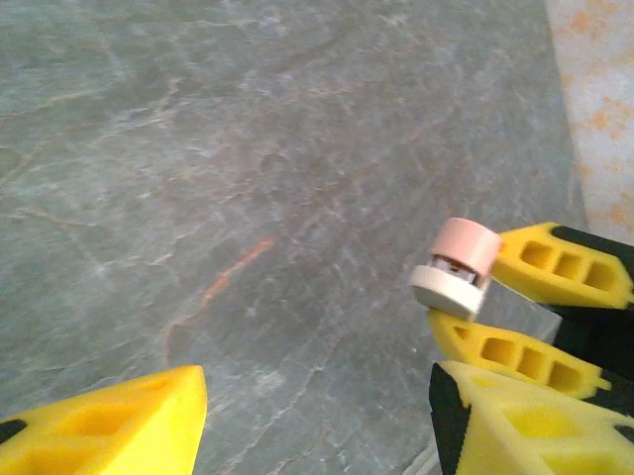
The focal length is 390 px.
1. Looking at the picture, what's the actual width of the pink cap?
(a) 0.021 metres
(b) 0.082 metres
(c) 0.053 metres
(d) 0.034 metres
a
2. Camera-to-pink cap range?
(a) 0.138 metres
(b) 0.612 metres
(c) 1.290 metres
(d) 0.290 metres
a
